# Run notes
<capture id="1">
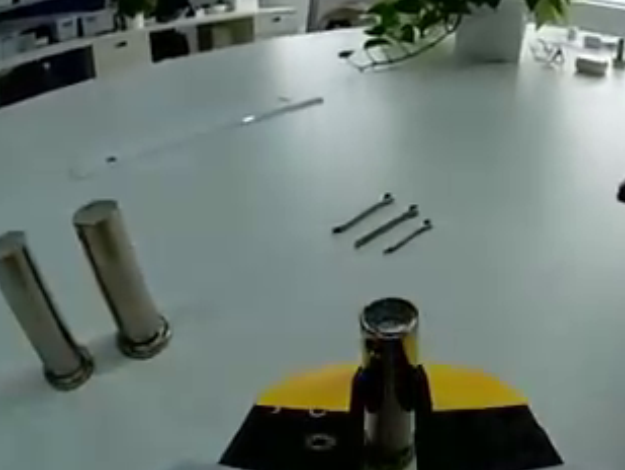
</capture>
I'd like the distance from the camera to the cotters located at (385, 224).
0.252m
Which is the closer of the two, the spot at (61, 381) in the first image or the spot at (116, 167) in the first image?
the spot at (61, 381) in the first image
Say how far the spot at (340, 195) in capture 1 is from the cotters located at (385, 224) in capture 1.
0.046m
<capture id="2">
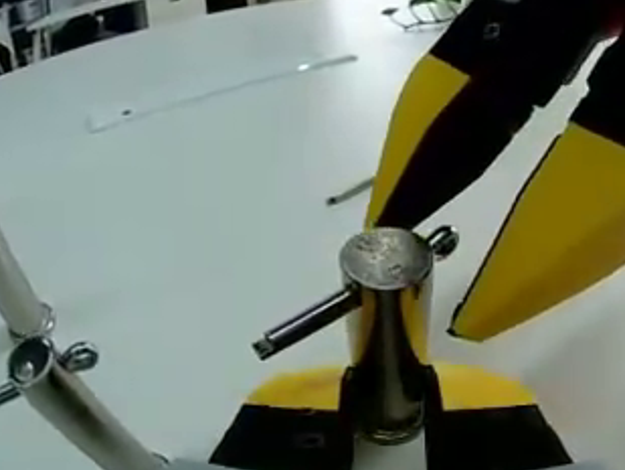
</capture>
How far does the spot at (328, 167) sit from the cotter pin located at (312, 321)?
0.176m
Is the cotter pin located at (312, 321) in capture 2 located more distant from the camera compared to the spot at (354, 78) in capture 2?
nope
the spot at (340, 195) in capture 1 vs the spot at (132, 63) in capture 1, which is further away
the spot at (132, 63) in capture 1
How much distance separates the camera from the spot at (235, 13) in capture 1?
2.972m
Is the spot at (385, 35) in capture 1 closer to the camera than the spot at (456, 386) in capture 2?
nope
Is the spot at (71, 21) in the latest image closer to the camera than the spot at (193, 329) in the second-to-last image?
nope
